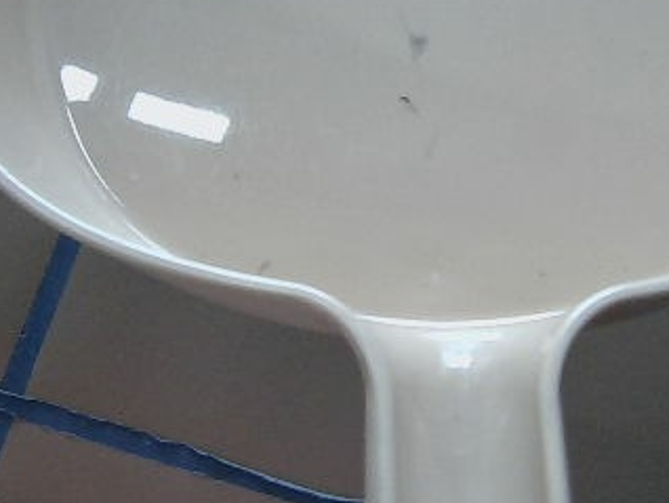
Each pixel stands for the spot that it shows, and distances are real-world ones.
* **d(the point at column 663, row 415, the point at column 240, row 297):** 29.4 cm
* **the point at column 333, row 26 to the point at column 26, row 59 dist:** 7.4 cm
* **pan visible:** yes
